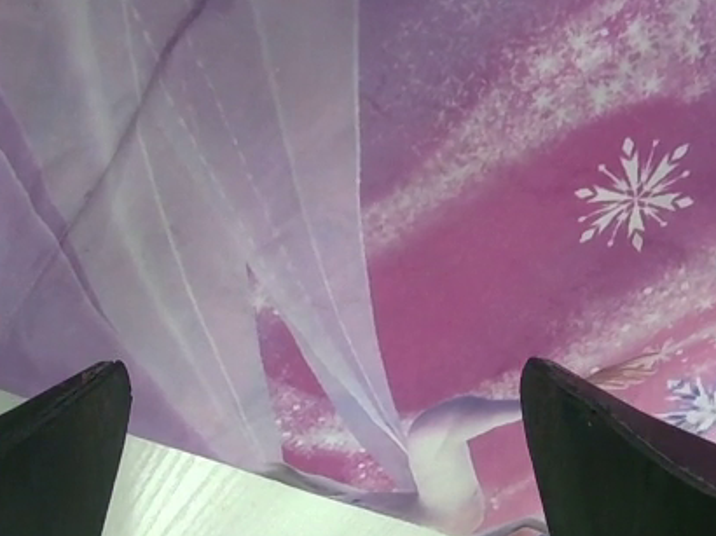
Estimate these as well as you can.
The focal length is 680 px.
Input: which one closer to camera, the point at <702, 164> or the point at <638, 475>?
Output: The point at <638, 475>, I think.
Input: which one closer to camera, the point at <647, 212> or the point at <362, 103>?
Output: The point at <362, 103>, I think.
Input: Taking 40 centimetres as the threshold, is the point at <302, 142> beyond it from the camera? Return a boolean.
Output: false
